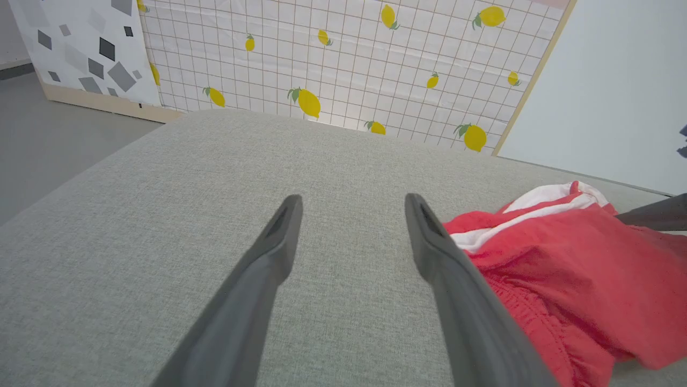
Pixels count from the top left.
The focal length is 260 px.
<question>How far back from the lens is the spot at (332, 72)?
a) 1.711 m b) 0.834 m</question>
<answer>b</answer>
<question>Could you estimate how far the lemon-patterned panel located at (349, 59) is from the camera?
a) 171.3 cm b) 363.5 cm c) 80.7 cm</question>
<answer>c</answer>
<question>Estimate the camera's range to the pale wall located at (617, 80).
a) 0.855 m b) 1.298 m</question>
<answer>a</answer>
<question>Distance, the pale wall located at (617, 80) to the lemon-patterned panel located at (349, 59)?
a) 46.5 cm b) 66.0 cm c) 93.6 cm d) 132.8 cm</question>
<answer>c</answer>
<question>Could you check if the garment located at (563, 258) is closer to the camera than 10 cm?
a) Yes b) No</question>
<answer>b</answer>
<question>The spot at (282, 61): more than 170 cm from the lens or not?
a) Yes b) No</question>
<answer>b</answer>
